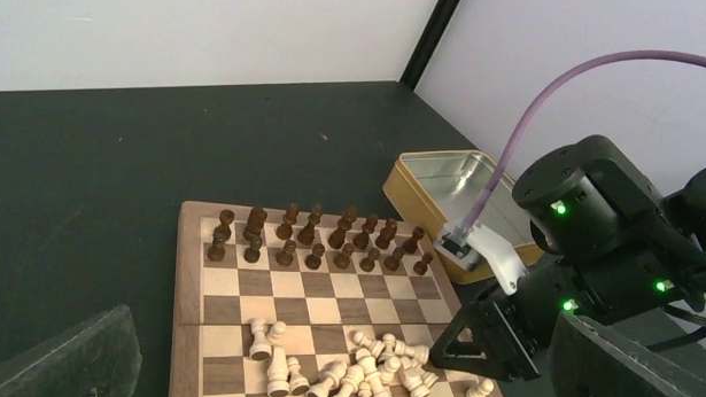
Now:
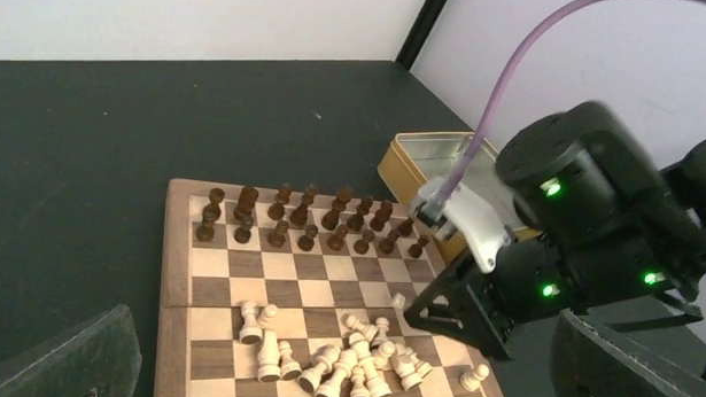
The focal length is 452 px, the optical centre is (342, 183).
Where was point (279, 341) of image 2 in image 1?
[288, 357]
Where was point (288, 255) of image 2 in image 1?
[296, 273]
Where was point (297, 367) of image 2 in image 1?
[306, 382]
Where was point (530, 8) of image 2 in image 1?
[530, 28]
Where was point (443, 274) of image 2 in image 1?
moved
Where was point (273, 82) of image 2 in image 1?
[280, 105]
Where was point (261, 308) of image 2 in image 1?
[270, 325]
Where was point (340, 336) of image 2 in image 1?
[347, 352]
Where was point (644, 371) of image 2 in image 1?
on the gripper
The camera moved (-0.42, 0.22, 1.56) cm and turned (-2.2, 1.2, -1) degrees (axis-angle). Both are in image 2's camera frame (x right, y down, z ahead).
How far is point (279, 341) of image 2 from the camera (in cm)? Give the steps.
In image 1: (288, 357)
Lens distortion: small
Without the rotation = (288, 357) rotated by (2.2, -1.2, 1) degrees = (276, 337)
Disparity in y = 337 - 341 = -4 px, too small to triangulate
Depth by eye ≈ 35.6 cm
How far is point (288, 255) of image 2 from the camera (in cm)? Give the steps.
In image 1: (296, 273)
Lens distortion: small
Without the rotation = (296, 273) rotated by (2.2, -1.2, 1) degrees = (285, 254)
Disparity in x = 285 - 288 = -3 px, too small to triangulate
Depth by eye ≈ 42.2 cm
